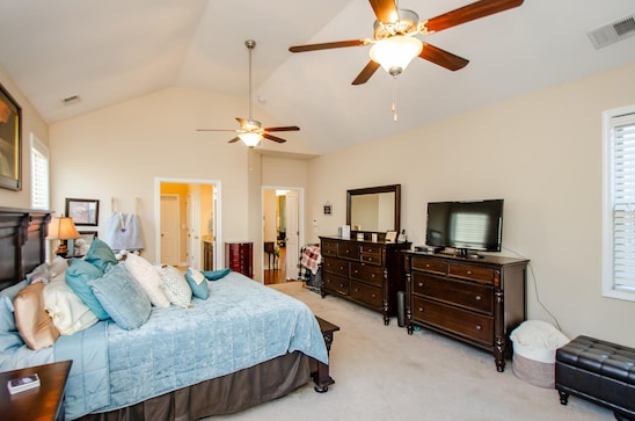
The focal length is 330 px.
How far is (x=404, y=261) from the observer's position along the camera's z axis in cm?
412

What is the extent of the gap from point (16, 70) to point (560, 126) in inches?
196

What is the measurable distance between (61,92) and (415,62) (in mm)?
4019

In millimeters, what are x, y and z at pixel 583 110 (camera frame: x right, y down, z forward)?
(2439, -912, 3018)

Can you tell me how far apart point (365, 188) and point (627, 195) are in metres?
3.34

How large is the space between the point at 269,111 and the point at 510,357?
17.5 feet

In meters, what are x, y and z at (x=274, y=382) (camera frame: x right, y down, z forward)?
(-0.34, 1.34, 2.54)

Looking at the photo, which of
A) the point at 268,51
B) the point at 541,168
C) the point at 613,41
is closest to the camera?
the point at 613,41

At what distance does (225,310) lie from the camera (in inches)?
99.1

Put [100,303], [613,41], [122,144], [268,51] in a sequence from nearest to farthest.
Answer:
[100,303] → [613,41] → [268,51] → [122,144]

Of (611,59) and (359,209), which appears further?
(359,209)

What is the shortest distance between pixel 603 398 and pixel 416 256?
1.99m

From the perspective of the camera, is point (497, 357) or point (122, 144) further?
point (122, 144)

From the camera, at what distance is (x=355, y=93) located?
458 cm

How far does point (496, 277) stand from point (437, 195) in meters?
1.53

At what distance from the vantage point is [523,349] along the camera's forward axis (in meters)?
2.93

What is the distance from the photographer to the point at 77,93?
13.1 feet

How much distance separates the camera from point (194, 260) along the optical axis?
813cm

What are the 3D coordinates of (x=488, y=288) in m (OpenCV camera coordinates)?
(1.68, 0.76, 3.21)

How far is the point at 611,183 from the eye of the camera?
9.39 ft

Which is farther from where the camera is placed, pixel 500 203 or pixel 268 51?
pixel 268 51

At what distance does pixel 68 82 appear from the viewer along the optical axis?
359cm

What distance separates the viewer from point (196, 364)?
221 centimetres
